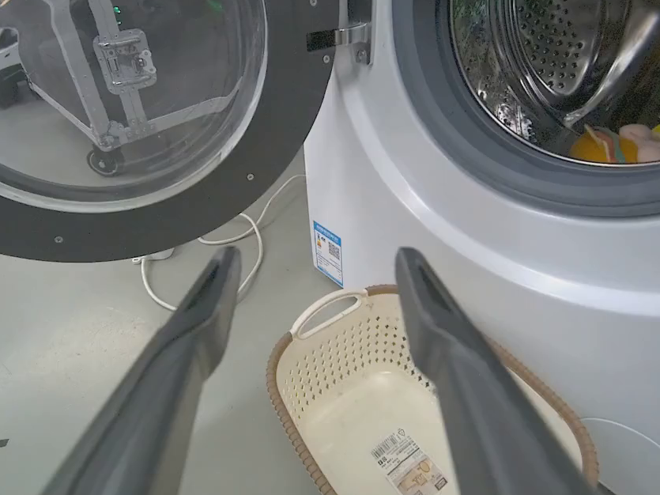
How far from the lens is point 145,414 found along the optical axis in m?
0.063

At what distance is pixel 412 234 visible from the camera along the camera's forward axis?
487 mm

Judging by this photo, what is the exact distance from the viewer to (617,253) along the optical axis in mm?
334

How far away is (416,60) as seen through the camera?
0.391 m

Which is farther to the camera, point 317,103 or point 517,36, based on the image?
point 517,36

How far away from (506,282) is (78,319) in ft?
2.350

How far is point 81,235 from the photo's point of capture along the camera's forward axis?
37.9cm

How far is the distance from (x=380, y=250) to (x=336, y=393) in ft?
0.701

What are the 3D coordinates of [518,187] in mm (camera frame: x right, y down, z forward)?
(181, -57, 378)

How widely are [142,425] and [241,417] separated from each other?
536mm

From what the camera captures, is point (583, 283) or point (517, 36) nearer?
point (583, 283)

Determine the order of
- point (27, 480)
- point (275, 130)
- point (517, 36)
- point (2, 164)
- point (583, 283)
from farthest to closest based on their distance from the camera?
point (517, 36)
point (27, 480)
point (275, 130)
point (583, 283)
point (2, 164)

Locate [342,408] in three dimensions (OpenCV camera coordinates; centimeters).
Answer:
(1.7, 22.5, 54.7)

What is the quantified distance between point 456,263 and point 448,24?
0.847ft

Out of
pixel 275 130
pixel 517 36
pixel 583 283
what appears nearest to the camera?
pixel 583 283

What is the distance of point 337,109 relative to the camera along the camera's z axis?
1.595 feet

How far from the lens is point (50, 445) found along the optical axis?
20.28 inches

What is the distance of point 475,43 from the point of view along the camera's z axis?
24.83 inches

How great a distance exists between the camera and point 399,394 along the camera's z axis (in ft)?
1.852

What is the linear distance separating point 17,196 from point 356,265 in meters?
0.443

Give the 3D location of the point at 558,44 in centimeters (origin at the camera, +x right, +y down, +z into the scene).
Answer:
(36.7, -32.6, 62.1)

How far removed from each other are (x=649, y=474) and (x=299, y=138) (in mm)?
497
